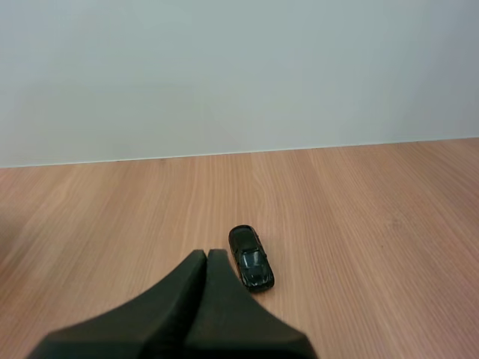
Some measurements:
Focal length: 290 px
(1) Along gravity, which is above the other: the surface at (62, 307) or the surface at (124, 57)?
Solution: surface at (124, 57)
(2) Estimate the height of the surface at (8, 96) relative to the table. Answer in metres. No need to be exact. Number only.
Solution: 0.11
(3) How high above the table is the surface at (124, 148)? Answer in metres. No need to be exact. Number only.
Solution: 0.02
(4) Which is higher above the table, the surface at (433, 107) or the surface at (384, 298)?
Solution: surface at (433, 107)
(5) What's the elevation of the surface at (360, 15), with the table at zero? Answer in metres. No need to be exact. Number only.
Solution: 0.17
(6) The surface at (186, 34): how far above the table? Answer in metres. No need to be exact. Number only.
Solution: 0.17
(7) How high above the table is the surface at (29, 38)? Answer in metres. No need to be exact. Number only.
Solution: 0.17
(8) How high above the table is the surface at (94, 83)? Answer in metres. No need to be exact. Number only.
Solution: 0.12
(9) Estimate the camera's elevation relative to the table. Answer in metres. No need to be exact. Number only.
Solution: 0.22
